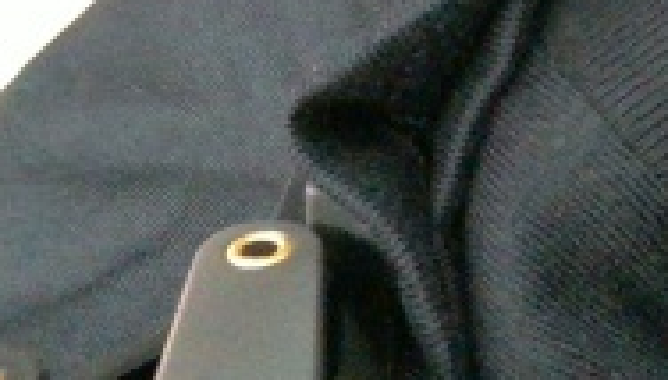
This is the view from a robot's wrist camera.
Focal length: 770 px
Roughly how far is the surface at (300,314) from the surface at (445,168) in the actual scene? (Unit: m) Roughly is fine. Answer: Straight line: 0.02 m.
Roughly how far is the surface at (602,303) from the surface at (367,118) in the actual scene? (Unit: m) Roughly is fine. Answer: Straight line: 0.03 m.
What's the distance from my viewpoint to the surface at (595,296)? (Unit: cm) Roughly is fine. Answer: 7 cm or so.
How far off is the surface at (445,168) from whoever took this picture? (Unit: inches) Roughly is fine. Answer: I'd say 3 in.
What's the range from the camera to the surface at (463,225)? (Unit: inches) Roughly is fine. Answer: It's about 3 in away.
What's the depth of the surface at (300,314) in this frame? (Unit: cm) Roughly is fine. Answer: About 7 cm from the camera.
